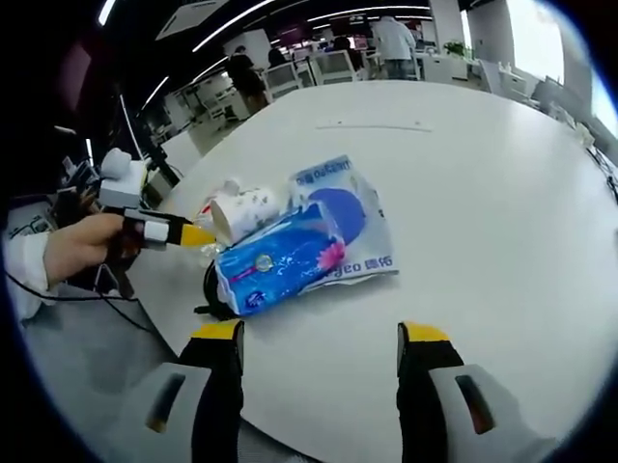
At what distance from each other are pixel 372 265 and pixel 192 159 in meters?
2.198

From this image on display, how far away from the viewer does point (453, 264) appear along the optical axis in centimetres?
18.7

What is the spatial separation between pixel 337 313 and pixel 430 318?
0.308 feet

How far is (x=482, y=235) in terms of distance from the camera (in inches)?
7.57

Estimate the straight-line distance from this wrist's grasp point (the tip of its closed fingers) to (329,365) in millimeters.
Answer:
76

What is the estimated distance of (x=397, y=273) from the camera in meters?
0.190

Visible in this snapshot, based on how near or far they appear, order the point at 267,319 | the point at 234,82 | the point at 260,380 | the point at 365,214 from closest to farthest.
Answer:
the point at 260,380 → the point at 267,319 → the point at 365,214 → the point at 234,82

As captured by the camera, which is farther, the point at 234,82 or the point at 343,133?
the point at 234,82

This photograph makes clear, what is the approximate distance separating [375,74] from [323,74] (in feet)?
3.324

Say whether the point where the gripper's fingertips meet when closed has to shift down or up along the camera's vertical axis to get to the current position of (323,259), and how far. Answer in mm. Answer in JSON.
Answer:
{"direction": "up", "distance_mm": 32}

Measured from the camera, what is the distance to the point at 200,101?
3.711 metres

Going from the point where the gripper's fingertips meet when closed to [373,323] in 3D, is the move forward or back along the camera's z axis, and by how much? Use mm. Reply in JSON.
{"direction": "forward", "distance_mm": 52}

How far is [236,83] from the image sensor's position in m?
2.684

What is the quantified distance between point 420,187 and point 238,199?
0.830ft

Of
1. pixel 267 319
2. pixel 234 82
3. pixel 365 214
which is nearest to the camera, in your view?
pixel 267 319

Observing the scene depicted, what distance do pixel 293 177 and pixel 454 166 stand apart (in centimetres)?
27.7

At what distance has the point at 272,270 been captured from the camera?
203mm

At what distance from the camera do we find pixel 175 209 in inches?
18.02

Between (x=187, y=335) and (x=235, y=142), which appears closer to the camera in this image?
(x=187, y=335)

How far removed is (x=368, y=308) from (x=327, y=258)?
6.6 cm

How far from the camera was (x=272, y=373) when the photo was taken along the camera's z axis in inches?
6.76

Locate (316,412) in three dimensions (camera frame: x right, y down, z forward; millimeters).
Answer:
(-1, 163, 138)

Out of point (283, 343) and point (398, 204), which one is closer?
point (283, 343)

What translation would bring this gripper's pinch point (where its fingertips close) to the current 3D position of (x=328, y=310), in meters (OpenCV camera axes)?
(0.001, 0.020, 0.073)

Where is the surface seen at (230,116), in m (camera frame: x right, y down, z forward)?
(-1.909, -2.665, 3.656)

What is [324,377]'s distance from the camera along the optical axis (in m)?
0.159

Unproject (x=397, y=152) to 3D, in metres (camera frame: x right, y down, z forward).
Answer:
(0.146, -0.153, 0.330)
